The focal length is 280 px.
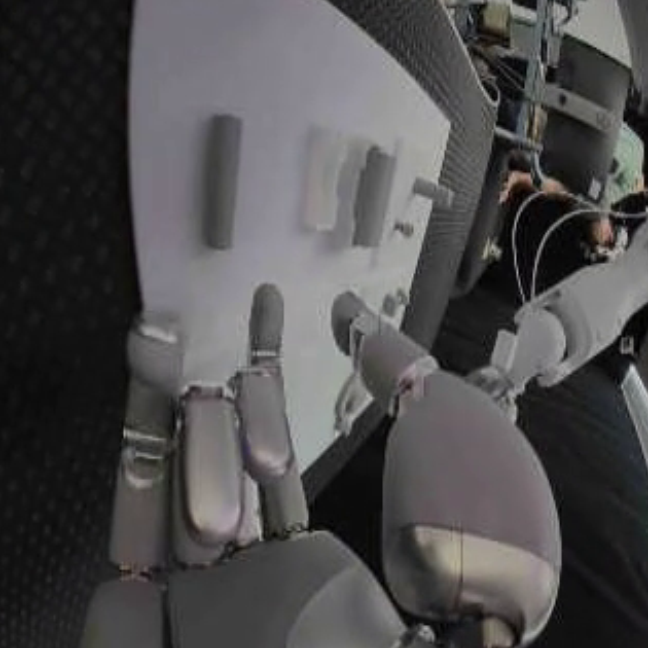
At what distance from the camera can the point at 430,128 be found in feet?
0.964

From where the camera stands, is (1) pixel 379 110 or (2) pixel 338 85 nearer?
(2) pixel 338 85

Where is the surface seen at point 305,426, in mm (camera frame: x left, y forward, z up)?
(21, 301, -93)

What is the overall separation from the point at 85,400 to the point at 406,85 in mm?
311

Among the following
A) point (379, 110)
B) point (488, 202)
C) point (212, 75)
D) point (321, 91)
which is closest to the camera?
point (212, 75)

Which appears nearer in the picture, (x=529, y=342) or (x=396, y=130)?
(x=396, y=130)

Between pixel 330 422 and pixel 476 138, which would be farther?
pixel 476 138

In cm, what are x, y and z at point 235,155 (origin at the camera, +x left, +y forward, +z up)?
(3.8, 11.3, 6.1)

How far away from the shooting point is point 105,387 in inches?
4.42

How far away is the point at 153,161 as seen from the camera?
9.8 cm

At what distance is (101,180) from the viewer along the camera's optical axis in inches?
3.39

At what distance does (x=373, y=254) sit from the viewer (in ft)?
0.917

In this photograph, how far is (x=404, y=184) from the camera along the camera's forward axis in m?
0.273

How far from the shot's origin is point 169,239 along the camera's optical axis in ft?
0.382

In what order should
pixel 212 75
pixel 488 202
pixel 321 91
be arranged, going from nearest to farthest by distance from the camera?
pixel 212 75, pixel 321 91, pixel 488 202

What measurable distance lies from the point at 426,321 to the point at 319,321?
45.0cm

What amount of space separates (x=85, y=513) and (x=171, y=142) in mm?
175

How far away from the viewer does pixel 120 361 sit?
116 mm

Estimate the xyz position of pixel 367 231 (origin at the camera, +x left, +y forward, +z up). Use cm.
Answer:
(-3.3, 20.7, 5.7)

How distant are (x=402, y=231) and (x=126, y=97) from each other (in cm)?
25.7

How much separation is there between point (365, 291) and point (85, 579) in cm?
33.0

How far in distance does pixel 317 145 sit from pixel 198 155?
8.1cm

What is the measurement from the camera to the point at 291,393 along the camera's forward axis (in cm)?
24.9
